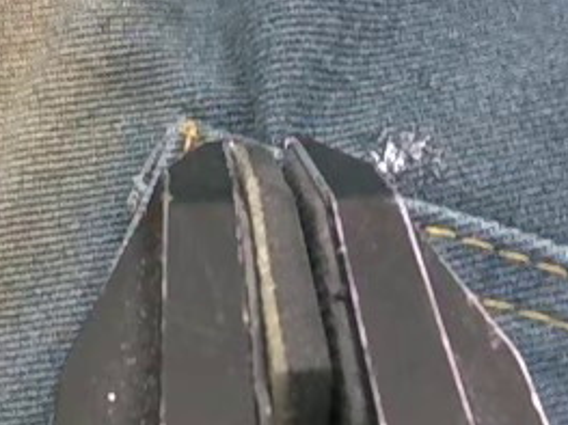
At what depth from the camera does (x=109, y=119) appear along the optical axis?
0.349 feet

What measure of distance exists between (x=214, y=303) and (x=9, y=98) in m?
0.057

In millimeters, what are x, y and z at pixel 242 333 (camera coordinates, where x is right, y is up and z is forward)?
(-3, -8, 62)

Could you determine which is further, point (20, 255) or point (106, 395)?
point (20, 255)

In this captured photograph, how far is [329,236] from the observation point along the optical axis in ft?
0.236

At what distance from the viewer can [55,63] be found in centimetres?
10.9

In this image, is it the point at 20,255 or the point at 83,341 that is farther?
the point at 20,255

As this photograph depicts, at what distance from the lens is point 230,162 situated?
8.0cm

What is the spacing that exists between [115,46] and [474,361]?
6.7 cm

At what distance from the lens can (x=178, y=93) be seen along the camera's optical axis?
0.350 ft

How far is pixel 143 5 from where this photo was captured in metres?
0.111

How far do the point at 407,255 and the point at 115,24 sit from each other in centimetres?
5.9

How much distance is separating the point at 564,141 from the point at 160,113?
4.8 cm

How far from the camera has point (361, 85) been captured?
0.334 feet

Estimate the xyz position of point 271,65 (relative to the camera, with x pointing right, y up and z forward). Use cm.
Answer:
(-0.2, 1.8, 10.3)

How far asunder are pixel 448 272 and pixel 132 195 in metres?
0.046

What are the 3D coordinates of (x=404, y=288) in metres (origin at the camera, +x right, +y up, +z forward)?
(0.009, -0.006, 0.067)

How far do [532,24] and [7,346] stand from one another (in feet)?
0.237

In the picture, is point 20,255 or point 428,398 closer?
point 428,398

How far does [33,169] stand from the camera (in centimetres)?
10.4

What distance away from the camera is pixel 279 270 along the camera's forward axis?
6.8 centimetres
